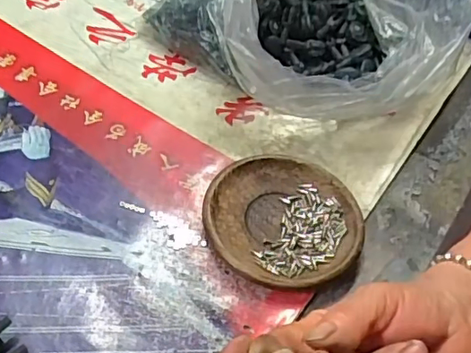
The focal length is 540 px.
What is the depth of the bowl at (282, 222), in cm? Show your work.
Opposite edges: (202, 220), (364, 221)
Actual size ≈ 12.4 cm
Size in pixels = √((364 − 202)² + (221 − 220)²) = 162 px
Distance from the camera = focal length × actual size ÷ size in pixels = 540 × 12.4 ÷ 162 = 41.3 cm
